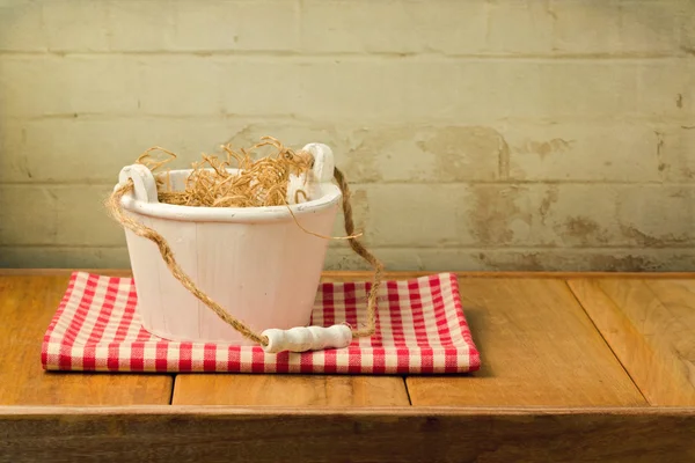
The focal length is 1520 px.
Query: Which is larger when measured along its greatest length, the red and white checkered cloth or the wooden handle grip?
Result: the red and white checkered cloth
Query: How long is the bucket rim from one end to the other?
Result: 0.20 m
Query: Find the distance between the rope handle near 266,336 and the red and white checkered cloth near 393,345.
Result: 0.14 m
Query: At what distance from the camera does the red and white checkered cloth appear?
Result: 1.52 m
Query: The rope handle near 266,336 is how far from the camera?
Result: 1.45 m
